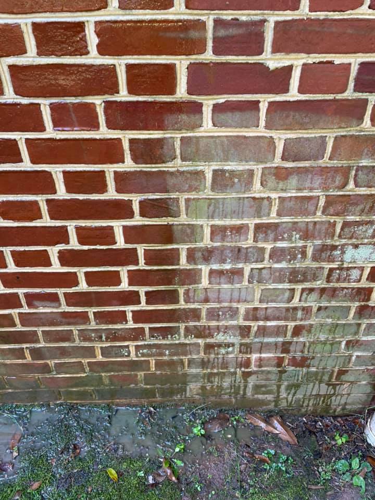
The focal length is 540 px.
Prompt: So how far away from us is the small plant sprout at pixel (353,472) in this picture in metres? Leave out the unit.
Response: 1.41

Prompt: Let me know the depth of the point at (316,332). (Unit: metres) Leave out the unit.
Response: 1.40

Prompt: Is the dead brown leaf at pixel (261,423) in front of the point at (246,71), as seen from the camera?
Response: nope

